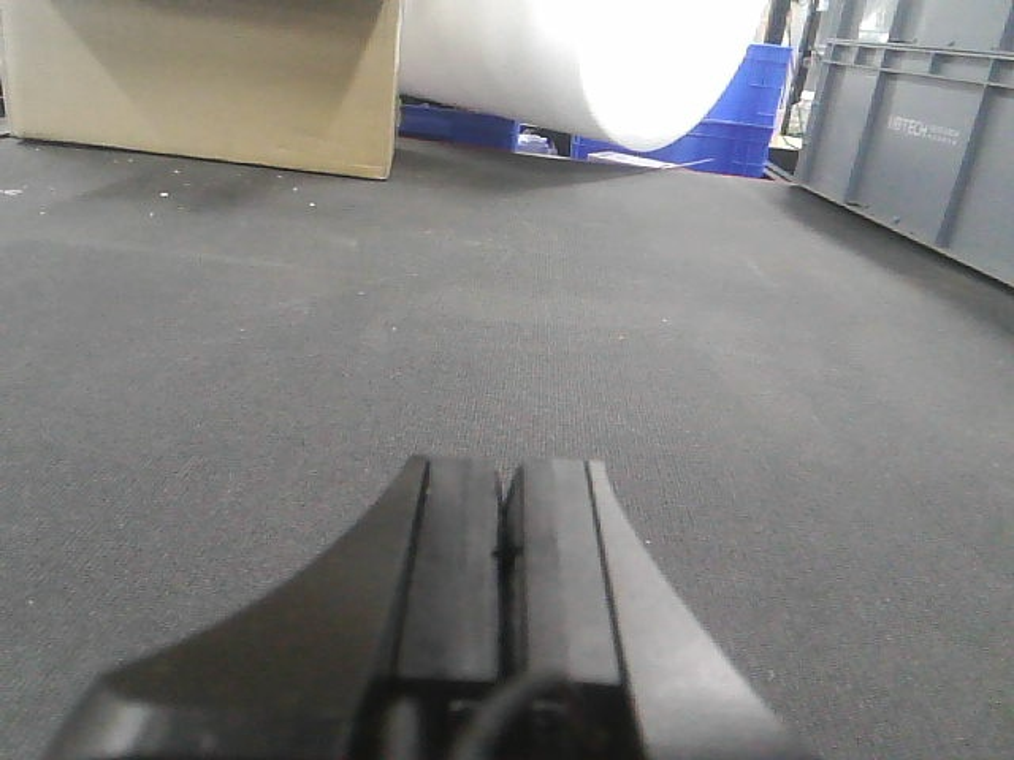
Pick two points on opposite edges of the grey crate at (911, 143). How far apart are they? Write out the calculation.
Physical size ≈ 23.2 cm
Endpoints: (905, 232), (919, 48)
Size in pixels = √((919 − 905)² + (232 − 48)²) = 185 px
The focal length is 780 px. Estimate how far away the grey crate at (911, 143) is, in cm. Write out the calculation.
Depth = focal length × physical size ÷ size in pixels = 780 × 23.2 ÷ 185 = 97.8 cm
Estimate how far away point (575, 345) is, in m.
0.55
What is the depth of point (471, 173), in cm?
108.1
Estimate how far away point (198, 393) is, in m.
0.43
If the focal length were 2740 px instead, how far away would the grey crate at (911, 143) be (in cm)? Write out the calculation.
Depth = focal length × physical size ÷ size in pixels = 2740 × 23.2 ÷ 185 = 343.6 cm
